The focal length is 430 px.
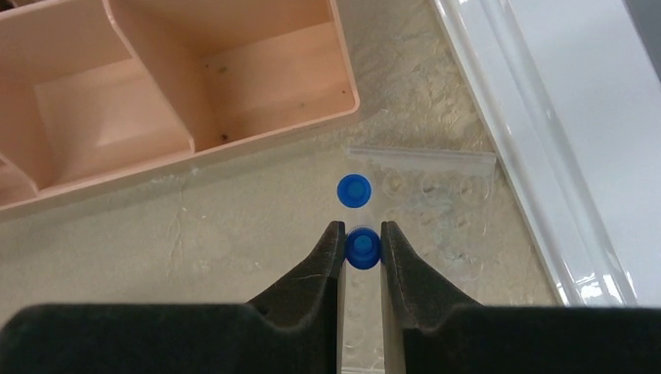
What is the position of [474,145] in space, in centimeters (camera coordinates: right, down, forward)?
(8.3, -2.4, 23.8)

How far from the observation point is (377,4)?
242mm

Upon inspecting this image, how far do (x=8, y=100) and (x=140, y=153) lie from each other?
6.1 centimetres

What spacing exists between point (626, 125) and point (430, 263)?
0.130 meters

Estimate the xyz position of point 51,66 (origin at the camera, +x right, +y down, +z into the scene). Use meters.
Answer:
(-0.134, -0.058, 0.215)

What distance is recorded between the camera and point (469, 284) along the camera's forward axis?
0.238 meters

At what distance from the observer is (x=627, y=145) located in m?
0.213

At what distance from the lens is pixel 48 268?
0.261 m

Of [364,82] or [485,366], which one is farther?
[364,82]

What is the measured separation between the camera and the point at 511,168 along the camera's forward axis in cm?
22.5

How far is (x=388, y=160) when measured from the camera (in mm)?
241

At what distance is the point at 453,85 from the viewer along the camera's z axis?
0.239 m

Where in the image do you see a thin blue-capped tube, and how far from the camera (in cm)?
[362,248], 13.9 cm

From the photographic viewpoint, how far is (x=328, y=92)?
0.797 feet

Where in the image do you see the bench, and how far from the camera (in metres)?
[240,228], 0.251 metres

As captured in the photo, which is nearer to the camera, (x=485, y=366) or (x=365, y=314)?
(x=485, y=366)

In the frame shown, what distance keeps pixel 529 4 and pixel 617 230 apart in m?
0.132

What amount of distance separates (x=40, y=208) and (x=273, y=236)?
12.9cm
